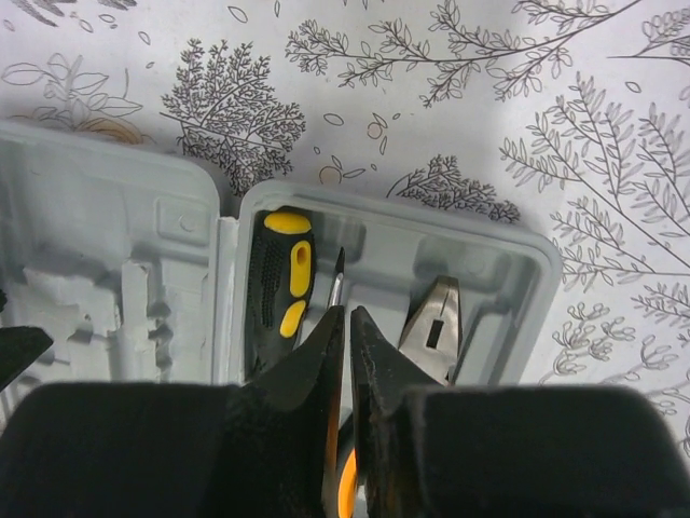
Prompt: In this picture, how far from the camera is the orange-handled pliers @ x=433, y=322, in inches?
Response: I'd estimate 7 in.

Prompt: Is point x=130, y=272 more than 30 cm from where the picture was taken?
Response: No.

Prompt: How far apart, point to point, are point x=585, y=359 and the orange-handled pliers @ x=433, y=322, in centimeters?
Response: It comes to 8 cm.

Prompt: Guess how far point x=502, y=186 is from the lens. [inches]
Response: Somewhere near 6 in.

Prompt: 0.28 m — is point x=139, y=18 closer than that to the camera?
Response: Yes.

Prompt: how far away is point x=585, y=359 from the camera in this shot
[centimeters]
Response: The depth is 19 cm.

